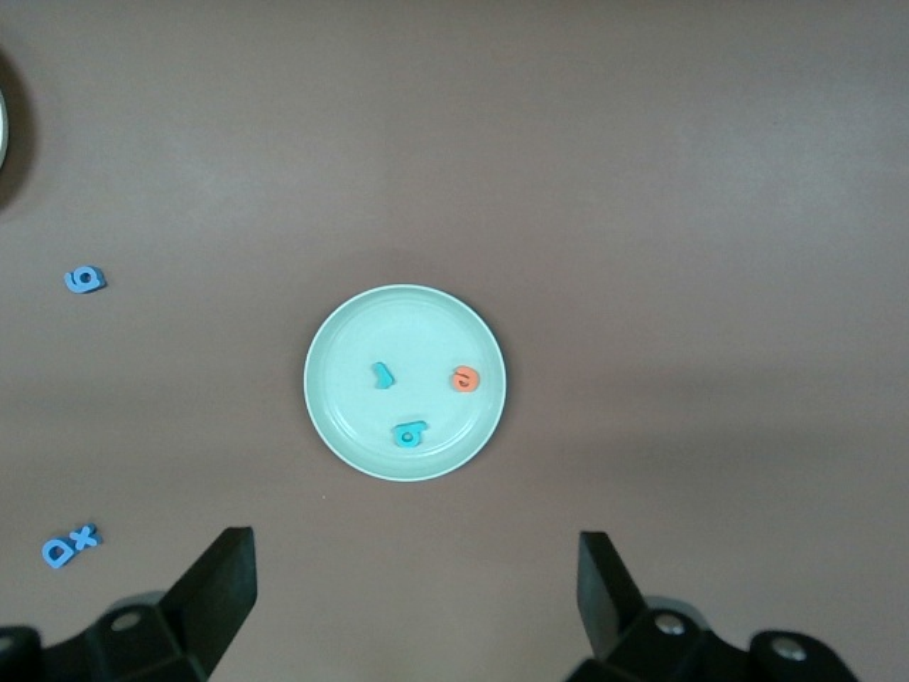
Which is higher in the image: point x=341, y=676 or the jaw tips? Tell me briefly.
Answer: In the image, the jaw tips appear higher than point x=341, y=676.
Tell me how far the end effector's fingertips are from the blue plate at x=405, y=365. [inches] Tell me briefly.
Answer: Distance from the fingertips to the blue plate: 15.7in.
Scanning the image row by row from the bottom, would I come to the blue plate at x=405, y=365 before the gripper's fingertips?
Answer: No.
